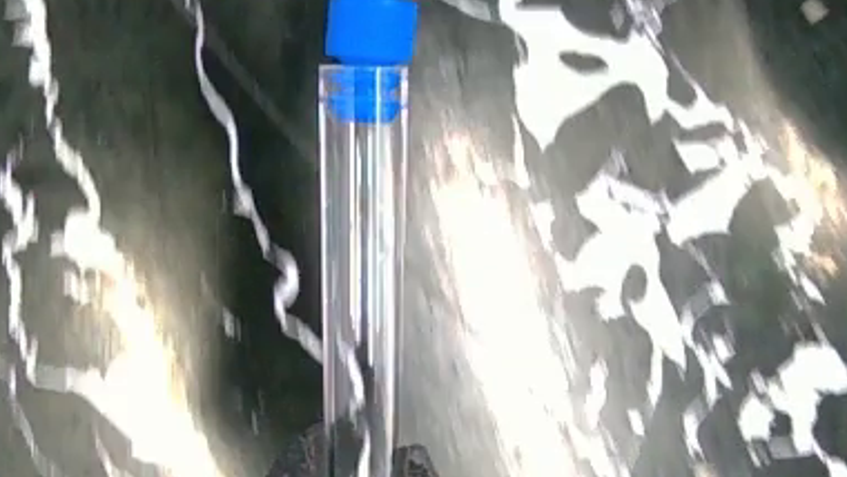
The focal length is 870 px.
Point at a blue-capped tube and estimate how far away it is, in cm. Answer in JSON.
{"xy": [368, 27], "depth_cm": 11.9}
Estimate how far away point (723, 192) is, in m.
0.164
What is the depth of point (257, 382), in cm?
16.6
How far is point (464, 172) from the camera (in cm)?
15.7
